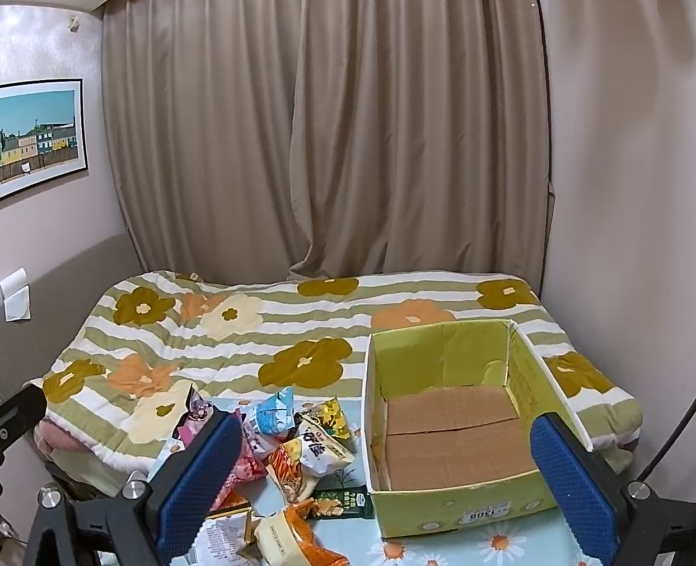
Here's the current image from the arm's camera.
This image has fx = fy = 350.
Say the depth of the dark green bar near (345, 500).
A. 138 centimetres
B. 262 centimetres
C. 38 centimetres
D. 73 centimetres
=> C
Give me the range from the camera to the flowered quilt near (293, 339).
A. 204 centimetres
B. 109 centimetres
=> B
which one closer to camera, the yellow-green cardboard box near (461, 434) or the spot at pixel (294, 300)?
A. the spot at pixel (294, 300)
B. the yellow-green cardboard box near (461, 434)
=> B
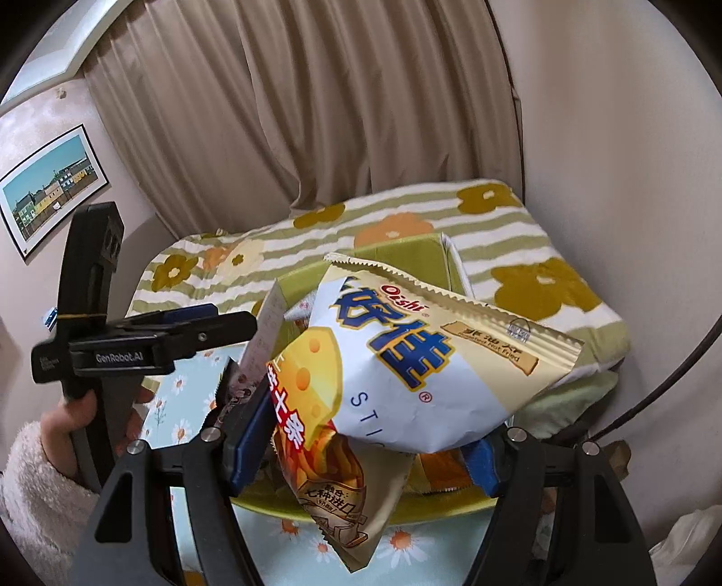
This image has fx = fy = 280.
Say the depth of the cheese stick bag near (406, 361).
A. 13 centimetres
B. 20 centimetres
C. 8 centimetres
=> C
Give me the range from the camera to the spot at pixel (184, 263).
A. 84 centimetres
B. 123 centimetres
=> B
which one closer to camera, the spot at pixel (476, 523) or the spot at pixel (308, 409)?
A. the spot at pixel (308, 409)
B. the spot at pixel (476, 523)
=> A
